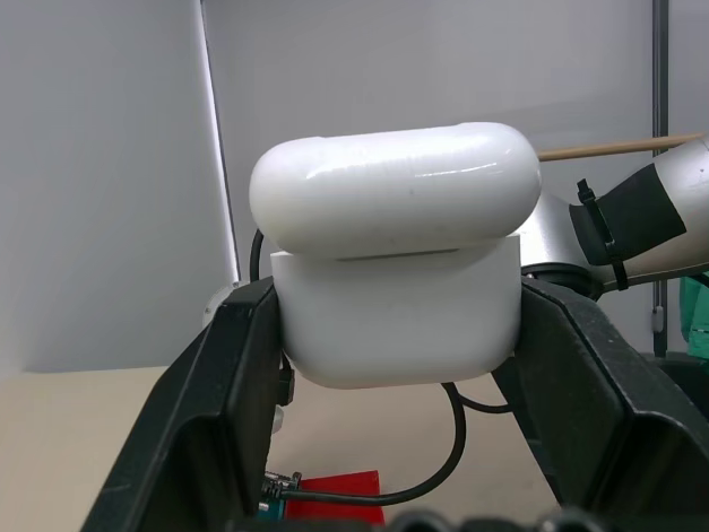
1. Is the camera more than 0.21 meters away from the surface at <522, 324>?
Nope.
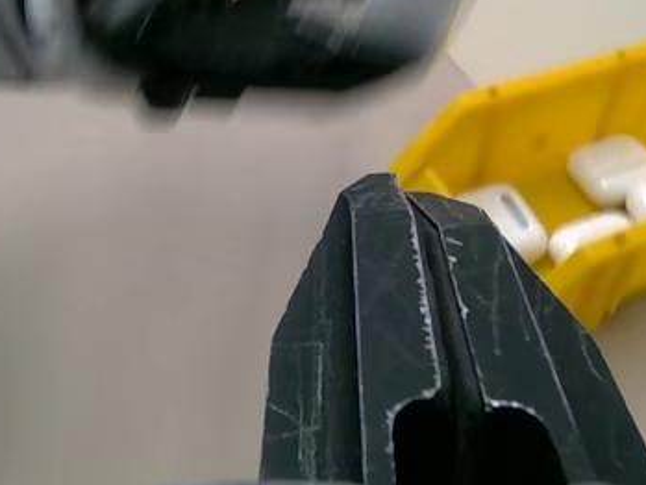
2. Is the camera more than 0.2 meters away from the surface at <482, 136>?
Yep.
